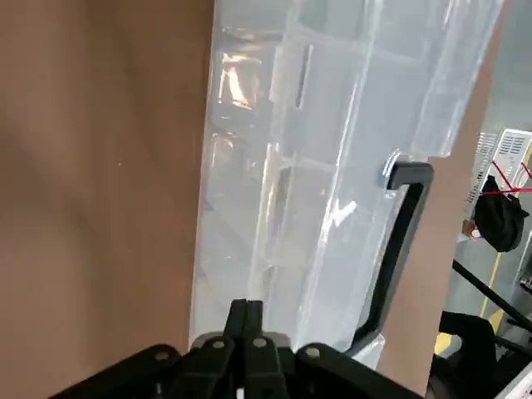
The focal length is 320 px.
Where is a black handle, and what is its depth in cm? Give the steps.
Position in the image: (416, 174)
Edges: (356, 353), (416, 162)
Span in pixels = √((416 - 356)² + (353 - 162)²) = 200 px
True span ≈ 13.0 cm
Distance = focal length × true span / span in pixels = 320 × 13.0 / 200 = 20.8 cm
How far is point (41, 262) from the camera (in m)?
0.202
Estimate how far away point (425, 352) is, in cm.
60.9
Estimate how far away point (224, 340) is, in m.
0.111
